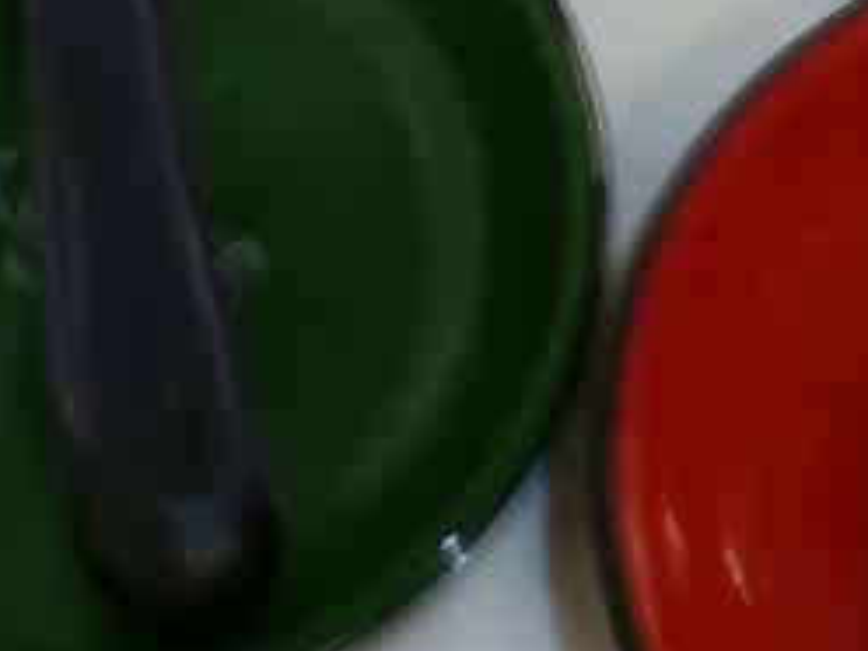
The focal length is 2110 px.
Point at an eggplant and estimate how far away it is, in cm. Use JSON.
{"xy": [169, 470], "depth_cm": 40.5}
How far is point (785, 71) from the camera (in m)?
0.433
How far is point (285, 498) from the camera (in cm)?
43.2
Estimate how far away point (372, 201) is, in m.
0.454
